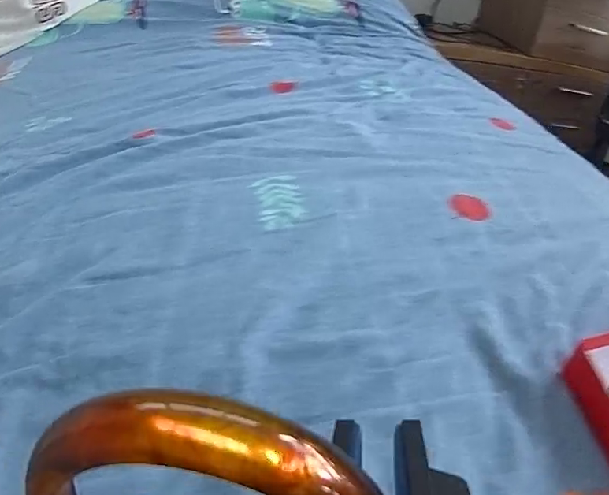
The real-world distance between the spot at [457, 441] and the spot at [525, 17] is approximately 1711mm.
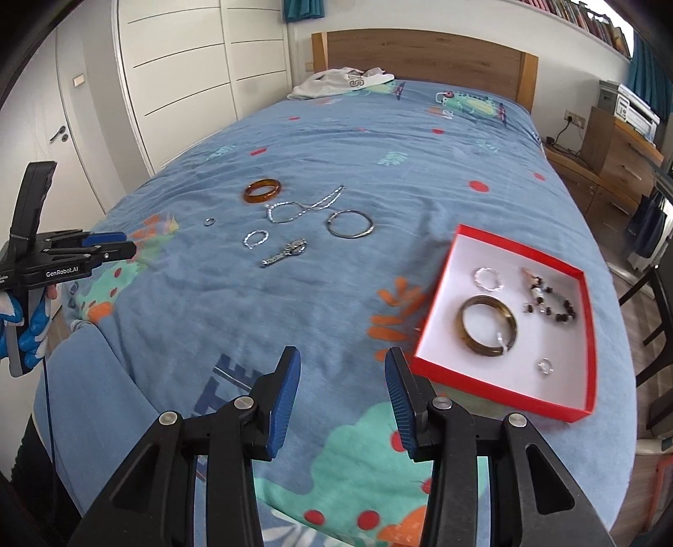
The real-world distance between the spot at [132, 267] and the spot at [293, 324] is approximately 370mm.
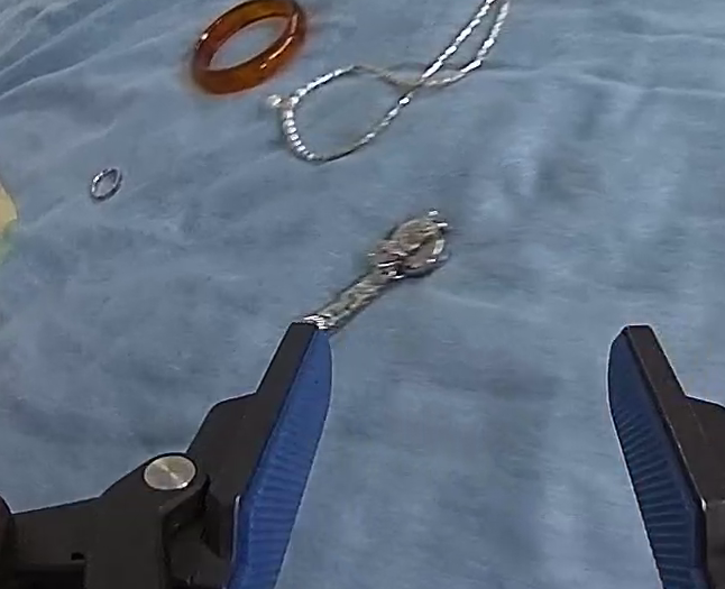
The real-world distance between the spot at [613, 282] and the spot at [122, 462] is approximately 211mm.
